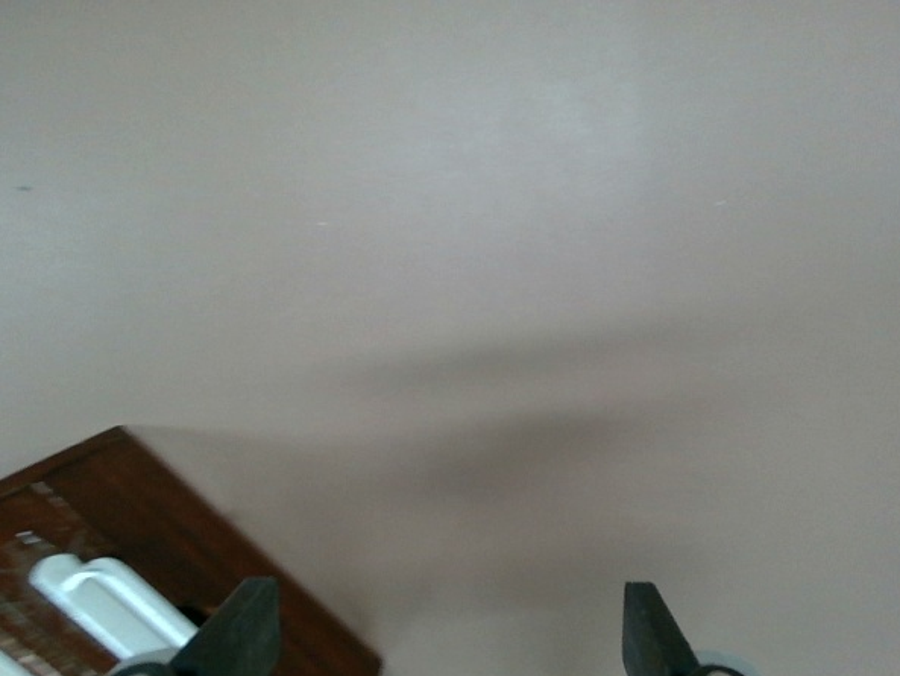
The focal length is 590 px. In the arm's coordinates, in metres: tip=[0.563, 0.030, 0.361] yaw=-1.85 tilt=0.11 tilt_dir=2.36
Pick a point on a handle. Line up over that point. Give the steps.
Handle: at (97, 594)
Where the gripper would land: (495, 325)
Gap right in the image: about -0.272 m
Gap up in the image: about -0.158 m
Image right, in the arm's axes = (cos(yaw), sin(yaw)) = (cos(-1.85), sin(-1.85)) = (-0.276, -0.961)
Image up, in the arm's axes = (-sin(yaw), cos(yaw)) = (0.961, -0.276)
Move = gap right * image right + gap up * image up = -0.272 * (-0.276, -0.961) + (-0.158) * (0.961, -0.276) = (-0.077, 0.305) m
New position = tip + move = (0.563, 0.030) + (-0.077, 0.305) = (0.486, 0.335) m
Distance to move = sqrt((-0.077)^2 + 0.305^2) = 0.315 m
Lined up already (within 0.02 m)? 0.315 >= 0.02, so no
